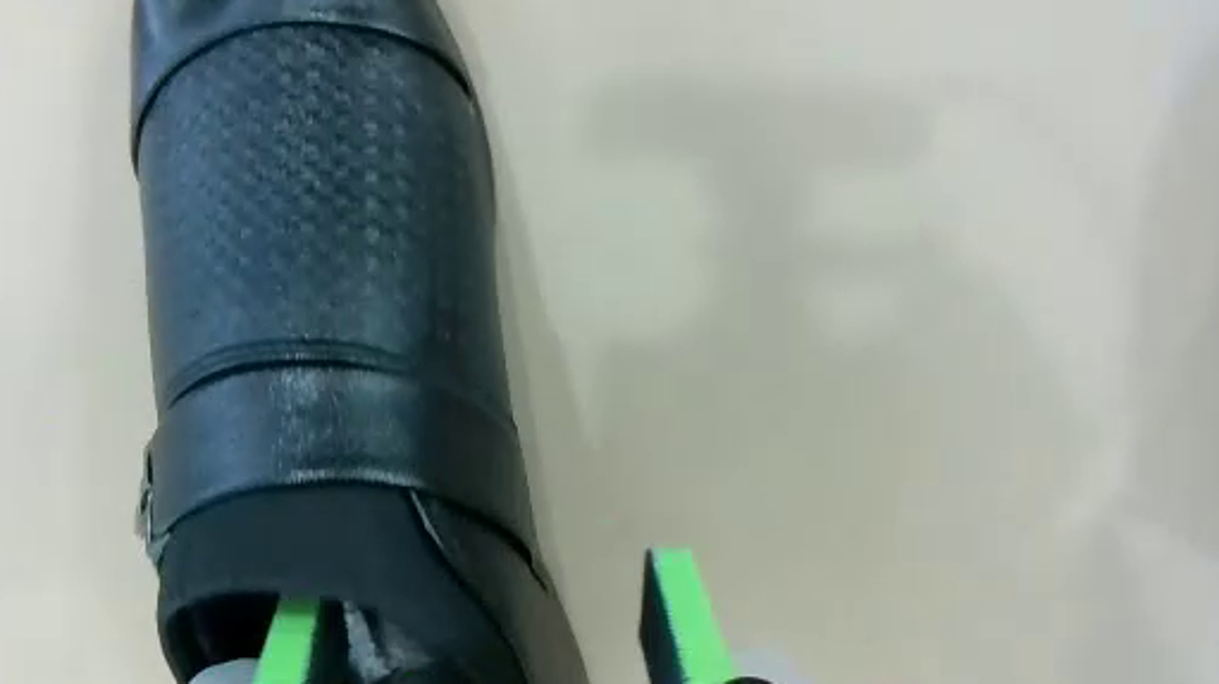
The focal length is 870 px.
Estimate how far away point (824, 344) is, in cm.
20.2
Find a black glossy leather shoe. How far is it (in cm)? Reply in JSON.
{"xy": [335, 458], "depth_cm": 14.2}
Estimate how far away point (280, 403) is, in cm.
14.7
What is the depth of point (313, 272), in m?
0.16
